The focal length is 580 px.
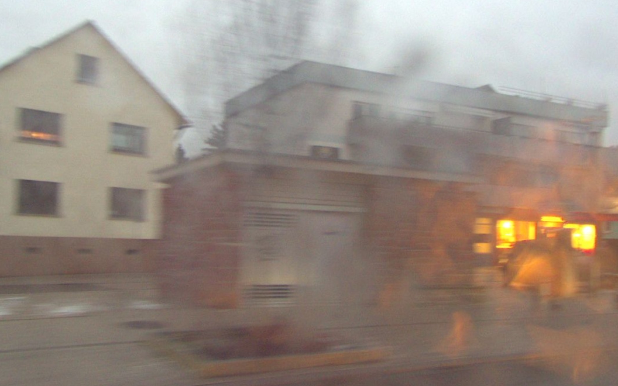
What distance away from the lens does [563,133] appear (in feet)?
136

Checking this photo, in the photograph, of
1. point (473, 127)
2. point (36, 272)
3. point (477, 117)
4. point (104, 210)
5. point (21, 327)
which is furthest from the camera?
point (477, 117)

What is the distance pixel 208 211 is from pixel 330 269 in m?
2.97

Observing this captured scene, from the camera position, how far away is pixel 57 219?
21.7 m

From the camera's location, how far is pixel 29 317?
27.8 ft

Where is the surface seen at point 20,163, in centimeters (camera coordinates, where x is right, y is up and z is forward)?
(-1099, 114, 2073)

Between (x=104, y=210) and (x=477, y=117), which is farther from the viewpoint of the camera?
(x=477, y=117)

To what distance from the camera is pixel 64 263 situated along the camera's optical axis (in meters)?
21.6

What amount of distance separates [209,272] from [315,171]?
313 centimetres

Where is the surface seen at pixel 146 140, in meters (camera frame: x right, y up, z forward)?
(-7.14, 2.27, 24.75)

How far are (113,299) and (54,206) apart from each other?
40.8 ft

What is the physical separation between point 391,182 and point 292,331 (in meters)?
6.65

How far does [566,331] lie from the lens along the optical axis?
390 inches

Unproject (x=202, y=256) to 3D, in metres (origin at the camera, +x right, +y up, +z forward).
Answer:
(-2.21, -1.26, 11.80)

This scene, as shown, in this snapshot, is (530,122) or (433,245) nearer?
(433,245)

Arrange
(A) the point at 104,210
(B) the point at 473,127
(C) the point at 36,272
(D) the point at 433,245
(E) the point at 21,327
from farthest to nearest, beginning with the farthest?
1. (B) the point at 473,127
2. (A) the point at 104,210
3. (C) the point at 36,272
4. (D) the point at 433,245
5. (E) the point at 21,327

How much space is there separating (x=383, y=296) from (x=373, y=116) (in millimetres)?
19537

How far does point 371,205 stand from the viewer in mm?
13042

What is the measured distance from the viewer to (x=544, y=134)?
4030 cm

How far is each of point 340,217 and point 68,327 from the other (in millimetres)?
6570

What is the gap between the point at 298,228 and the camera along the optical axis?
12.3 metres

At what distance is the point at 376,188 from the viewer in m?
13.1

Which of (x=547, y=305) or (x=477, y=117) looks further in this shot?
(x=477, y=117)
